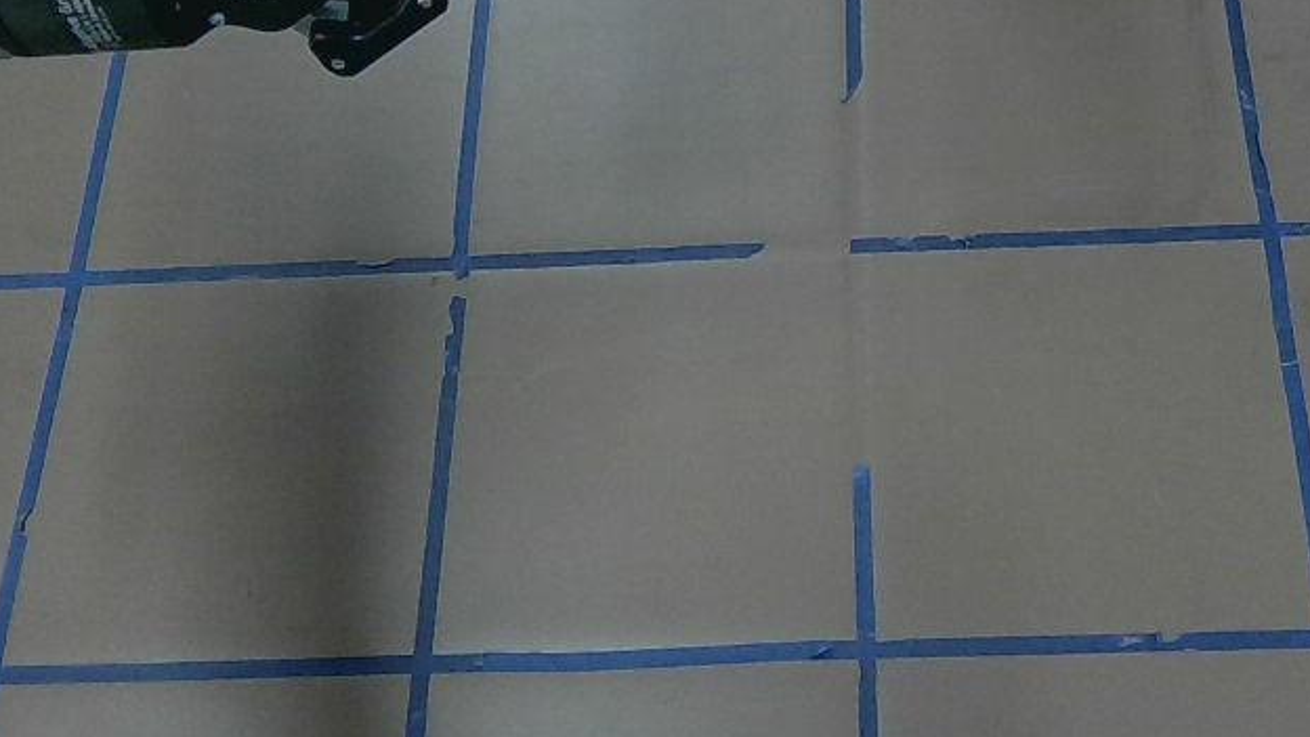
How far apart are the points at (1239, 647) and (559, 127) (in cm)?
51.1
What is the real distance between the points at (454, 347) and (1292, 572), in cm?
49.3
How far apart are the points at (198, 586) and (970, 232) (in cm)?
48.5
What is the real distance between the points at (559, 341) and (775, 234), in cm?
14.5
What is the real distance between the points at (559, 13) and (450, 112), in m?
0.097
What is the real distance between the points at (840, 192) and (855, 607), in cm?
25.4
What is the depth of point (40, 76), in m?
0.968
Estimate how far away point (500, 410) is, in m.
0.856
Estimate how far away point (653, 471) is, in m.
0.833
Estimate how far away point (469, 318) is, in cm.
87.5
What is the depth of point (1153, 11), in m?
0.941
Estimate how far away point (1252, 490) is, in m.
0.808
